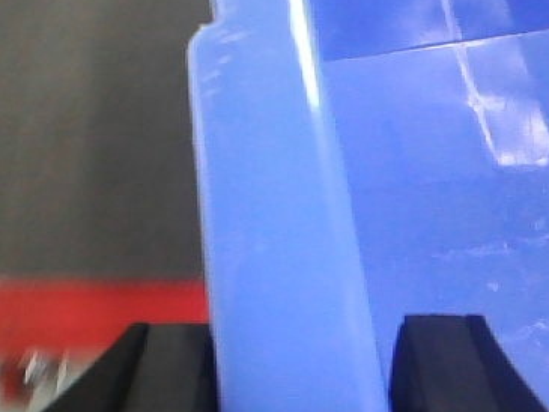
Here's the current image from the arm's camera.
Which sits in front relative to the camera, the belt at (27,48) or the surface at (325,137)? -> the surface at (325,137)
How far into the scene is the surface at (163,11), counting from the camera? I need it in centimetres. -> approximately 55.5 cm
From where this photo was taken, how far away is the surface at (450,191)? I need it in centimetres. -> approximately 29.1 cm
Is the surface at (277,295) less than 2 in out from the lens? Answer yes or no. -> no
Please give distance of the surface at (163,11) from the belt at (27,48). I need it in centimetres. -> approximately 10.2 cm
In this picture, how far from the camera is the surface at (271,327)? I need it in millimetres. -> approximately 103 mm
